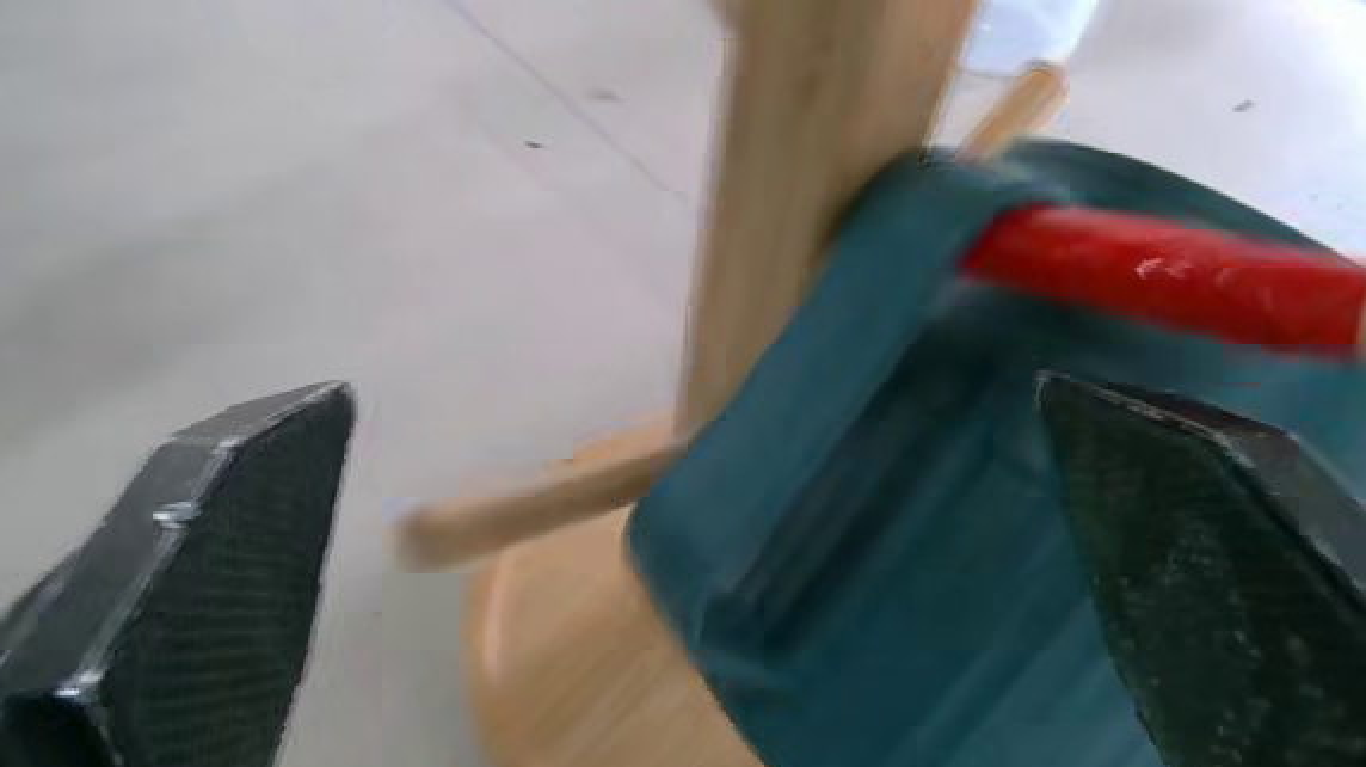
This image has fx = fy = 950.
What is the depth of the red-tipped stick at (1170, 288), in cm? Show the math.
Physical size ≈ 1.0 cm
Edge pixels: (1163, 325), (1183, 228)
Size in the image = √((1183 - 1163)² + (325 - 228)²) = 99 px
Depth = focal length × physical size / size in the image = 950 × 1.0 / 99 = 9.6 cm
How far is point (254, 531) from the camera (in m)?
0.077
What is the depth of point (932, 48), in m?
0.126
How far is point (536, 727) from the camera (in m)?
0.222
